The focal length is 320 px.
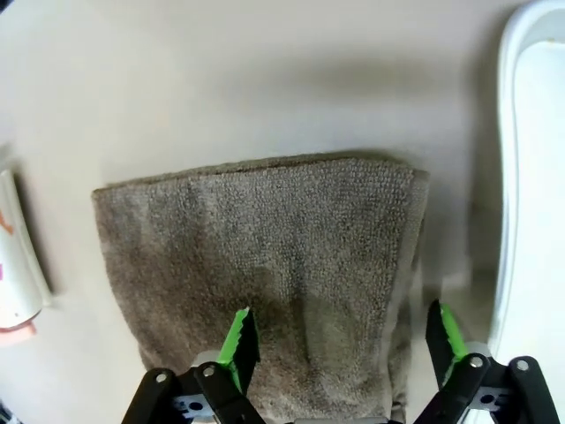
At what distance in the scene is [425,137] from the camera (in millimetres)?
119

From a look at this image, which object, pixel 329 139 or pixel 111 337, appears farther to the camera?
pixel 111 337

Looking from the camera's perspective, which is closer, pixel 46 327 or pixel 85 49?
pixel 85 49

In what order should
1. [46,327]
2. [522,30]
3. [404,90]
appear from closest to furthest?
[522,30], [404,90], [46,327]

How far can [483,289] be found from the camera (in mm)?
130

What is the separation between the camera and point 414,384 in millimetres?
154

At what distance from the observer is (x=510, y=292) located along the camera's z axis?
0.13 metres

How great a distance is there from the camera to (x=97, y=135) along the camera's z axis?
152 mm

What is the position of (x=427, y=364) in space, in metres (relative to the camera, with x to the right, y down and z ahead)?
(0.081, 0.077, 0.149)

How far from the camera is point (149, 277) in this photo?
15.7 cm

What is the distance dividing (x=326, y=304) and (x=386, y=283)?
0.092ft

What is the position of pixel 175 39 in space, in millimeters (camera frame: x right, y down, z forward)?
(-48, -85, 128)

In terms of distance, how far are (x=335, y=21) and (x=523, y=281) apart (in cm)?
14.8

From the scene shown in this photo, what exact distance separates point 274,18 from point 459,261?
0.13m

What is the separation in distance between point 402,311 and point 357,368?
0.113ft

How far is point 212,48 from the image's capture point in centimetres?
12.6

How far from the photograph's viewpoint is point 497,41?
0.10m

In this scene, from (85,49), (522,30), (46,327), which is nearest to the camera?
(522,30)

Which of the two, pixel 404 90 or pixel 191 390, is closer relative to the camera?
pixel 191 390

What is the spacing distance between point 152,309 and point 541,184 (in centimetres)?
20.5

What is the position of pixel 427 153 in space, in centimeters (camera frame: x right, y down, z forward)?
(6.1, -2.8, 12.0)

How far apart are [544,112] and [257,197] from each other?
5.30 inches

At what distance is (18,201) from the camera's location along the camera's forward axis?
0.593 ft
